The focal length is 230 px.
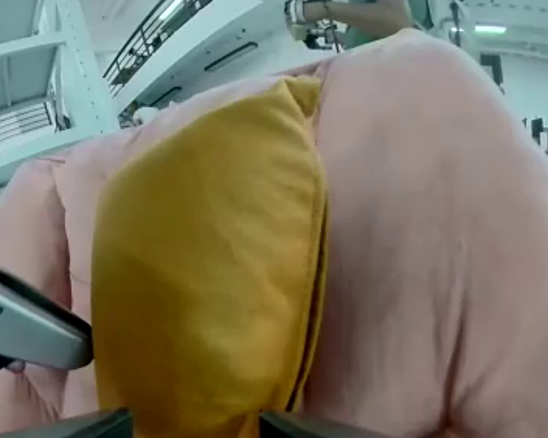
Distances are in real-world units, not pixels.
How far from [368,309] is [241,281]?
0.261 feet

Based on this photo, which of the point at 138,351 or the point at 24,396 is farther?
the point at 24,396

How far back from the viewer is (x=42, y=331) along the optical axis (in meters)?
0.070

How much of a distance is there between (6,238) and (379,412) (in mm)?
465

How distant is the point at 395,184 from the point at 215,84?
16.163ft

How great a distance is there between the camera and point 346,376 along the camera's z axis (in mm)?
122

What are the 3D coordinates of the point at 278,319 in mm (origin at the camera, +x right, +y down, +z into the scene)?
(4, 46, 106)

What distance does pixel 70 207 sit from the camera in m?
0.245

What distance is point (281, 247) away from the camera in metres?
0.115

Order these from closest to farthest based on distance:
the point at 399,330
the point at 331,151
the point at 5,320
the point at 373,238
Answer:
the point at 5,320 → the point at 399,330 → the point at 373,238 → the point at 331,151

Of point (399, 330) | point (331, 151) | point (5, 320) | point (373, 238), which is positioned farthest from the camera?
point (331, 151)

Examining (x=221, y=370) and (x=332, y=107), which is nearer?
(x=221, y=370)

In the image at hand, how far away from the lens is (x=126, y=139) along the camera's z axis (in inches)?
9.56

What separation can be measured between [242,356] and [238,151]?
0.099m

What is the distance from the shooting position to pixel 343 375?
0.124 m

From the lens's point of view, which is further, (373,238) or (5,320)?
(373,238)

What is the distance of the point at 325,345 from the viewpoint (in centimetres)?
13.9

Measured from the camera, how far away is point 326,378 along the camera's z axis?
13.0cm

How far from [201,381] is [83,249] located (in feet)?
0.885

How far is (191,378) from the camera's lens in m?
0.081

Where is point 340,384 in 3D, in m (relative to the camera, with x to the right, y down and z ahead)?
(0.047, 0.094, 0.122)

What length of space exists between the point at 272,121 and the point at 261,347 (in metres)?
0.114

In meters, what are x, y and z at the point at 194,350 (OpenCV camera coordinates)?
(-0.031, 0.055, 0.084)
